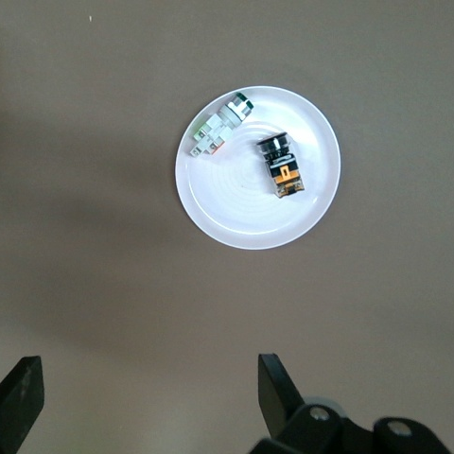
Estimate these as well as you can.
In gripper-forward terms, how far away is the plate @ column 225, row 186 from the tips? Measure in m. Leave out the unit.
0.283

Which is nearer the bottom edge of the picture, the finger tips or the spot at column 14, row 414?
the spot at column 14, row 414

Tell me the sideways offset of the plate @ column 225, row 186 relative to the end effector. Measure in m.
right by 0.074

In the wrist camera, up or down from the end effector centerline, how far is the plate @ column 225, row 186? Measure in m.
up by 0.077

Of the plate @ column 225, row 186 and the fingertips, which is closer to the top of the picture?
the plate @ column 225, row 186

